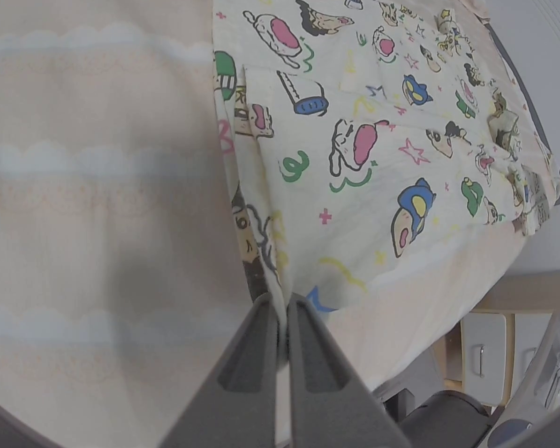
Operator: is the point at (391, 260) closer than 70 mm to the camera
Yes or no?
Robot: no
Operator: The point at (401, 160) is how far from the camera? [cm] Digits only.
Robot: 15.1
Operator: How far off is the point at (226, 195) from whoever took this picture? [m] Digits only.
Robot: 0.121
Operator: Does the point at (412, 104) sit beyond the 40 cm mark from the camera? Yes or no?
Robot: no
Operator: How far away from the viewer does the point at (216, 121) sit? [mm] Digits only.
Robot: 122
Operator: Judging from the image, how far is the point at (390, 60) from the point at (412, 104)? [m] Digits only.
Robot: 0.055
